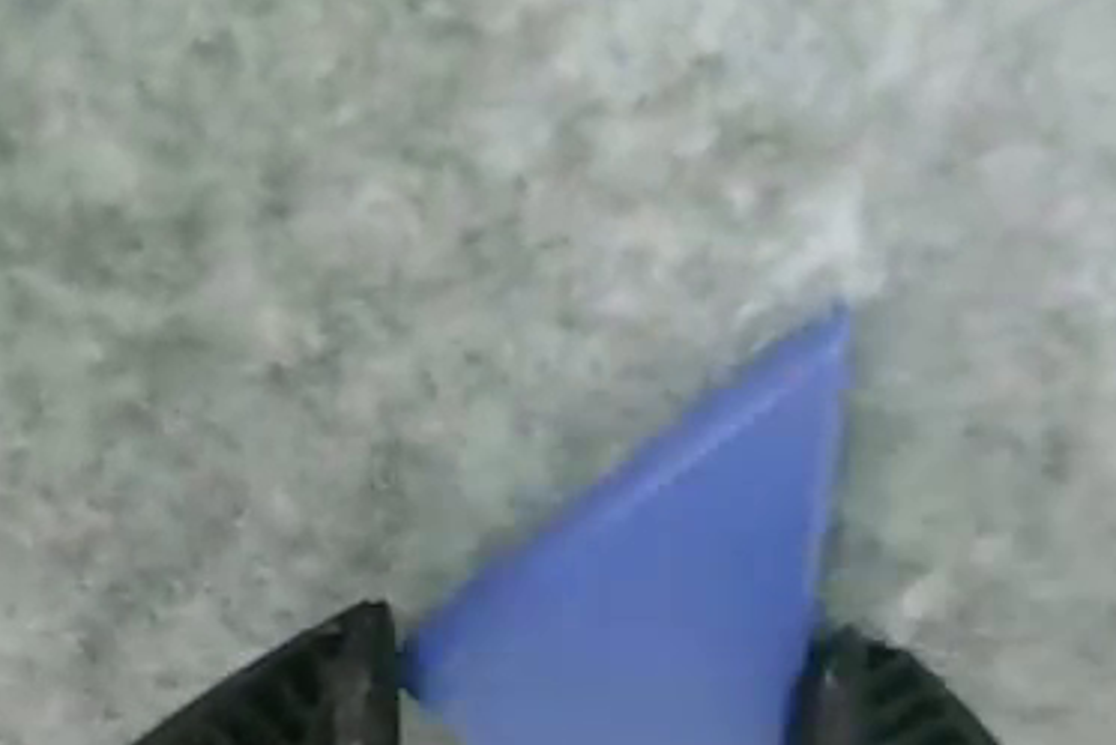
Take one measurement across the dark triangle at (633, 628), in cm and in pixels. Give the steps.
True size ≈ 3.1 cm
Edge pixels: (450, 601), (808, 655)
Size in the image = √((808 - 450)² + (655 - 601)²) = 362 px
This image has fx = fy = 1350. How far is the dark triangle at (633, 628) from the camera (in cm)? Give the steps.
Distance from the camera = focal length · true size / size in the image = 1350 · 3.1 / 362 = 11.6 cm
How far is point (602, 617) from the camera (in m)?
0.114
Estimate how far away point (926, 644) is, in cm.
12.1
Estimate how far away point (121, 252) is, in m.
0.113
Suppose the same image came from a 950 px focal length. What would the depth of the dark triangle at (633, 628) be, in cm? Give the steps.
Distance from the camera = focal length · true size / size in the image = 950 · 3.1 / 362 = 8.1 cm
